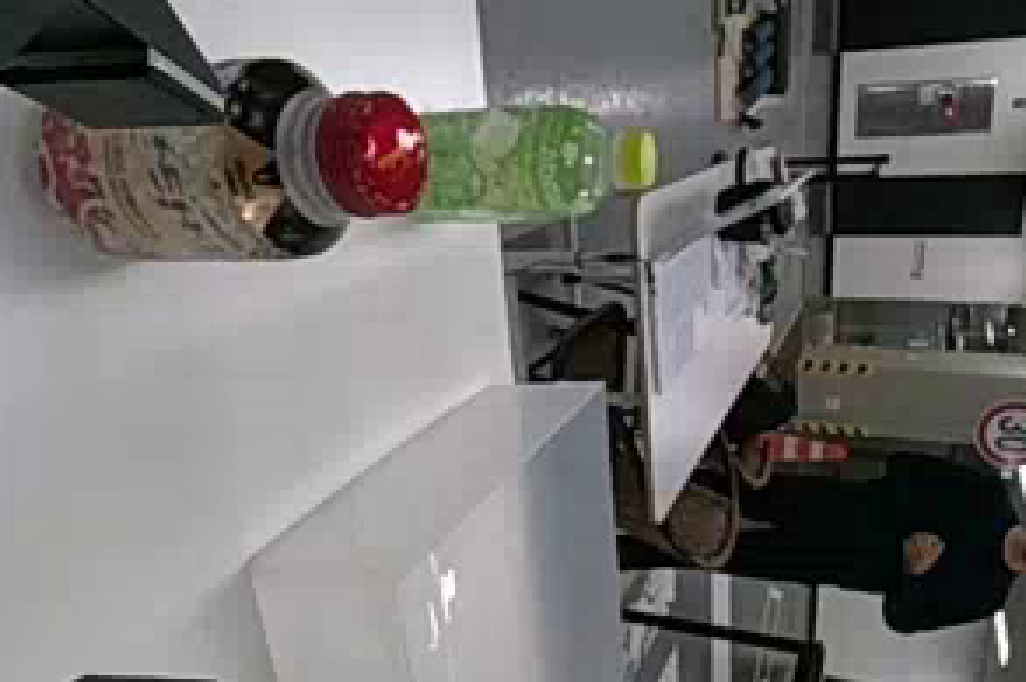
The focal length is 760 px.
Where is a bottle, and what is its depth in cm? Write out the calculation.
Location: (250, 187)
Edge pixels: (232, 64), (232, 257)
Size in pixels = 257 - 64 = 193 px
Physical size ≈ 5.9 cm
Depth = focal length · physical size / size in pixels = 760 · 5.9 / 193 = 23.2 cm
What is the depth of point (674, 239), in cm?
135.8
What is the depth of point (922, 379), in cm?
739.9
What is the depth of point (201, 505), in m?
0.338
